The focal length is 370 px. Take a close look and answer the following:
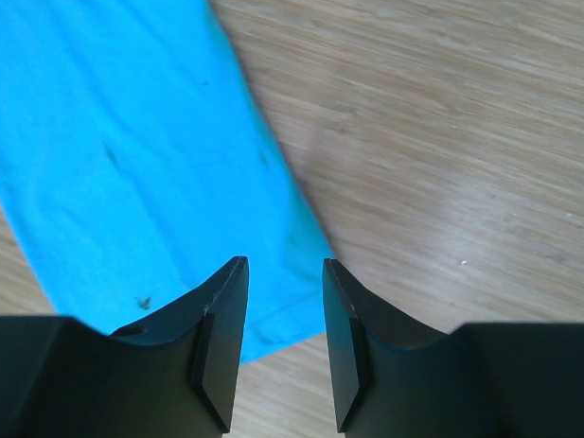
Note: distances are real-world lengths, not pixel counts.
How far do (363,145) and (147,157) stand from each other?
14.2 cm

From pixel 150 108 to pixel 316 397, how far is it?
225mm

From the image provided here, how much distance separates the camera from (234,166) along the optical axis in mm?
236

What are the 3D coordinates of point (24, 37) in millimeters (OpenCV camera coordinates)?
(-182, -123, 249)

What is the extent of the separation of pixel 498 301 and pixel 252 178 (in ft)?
0.548

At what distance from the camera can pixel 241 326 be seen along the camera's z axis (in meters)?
0.129

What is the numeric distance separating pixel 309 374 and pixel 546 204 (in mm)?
181

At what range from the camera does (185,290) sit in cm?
25.9

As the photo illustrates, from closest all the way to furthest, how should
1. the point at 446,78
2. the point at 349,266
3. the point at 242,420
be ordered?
1. the point at 446,78
2. the point at 349,266
3. the point at 242,420

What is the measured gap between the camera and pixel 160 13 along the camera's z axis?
0.741 feet

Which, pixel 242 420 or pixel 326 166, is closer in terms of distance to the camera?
pixel 326 166

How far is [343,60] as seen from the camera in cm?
21.4

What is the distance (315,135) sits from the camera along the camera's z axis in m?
0.225

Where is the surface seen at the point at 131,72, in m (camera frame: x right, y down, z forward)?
(-0.104, -0.095, 0.237)

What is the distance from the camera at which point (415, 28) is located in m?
0.204

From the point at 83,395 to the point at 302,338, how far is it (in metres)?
0.220

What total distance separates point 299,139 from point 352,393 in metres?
0.173

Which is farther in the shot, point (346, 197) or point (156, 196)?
point (156, 196)

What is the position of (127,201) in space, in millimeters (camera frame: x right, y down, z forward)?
(-114, -12, 256)

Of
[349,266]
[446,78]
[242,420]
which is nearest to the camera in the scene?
[446,78]

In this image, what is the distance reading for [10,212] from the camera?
0.275 meters

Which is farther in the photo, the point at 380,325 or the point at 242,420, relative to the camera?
the point at 242,420

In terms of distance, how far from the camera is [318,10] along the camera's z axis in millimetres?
212
